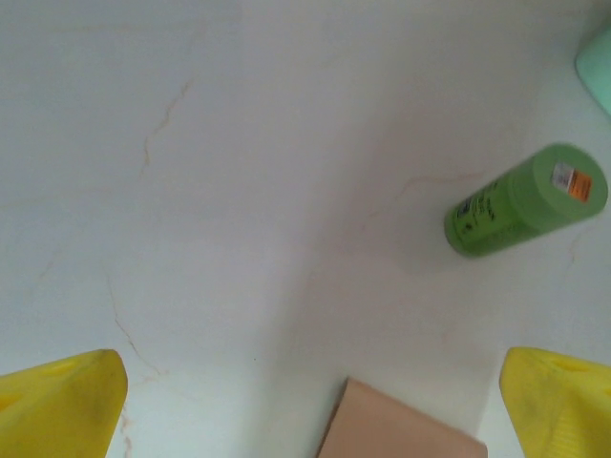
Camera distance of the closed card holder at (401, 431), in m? About 0.243 m
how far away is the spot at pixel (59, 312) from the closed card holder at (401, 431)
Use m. About 0.242 m
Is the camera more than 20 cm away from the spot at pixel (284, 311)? Yes
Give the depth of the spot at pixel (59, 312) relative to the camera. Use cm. About 25.2 cm
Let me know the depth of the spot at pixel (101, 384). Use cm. About 8.5 cm
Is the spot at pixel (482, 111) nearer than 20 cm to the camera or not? No
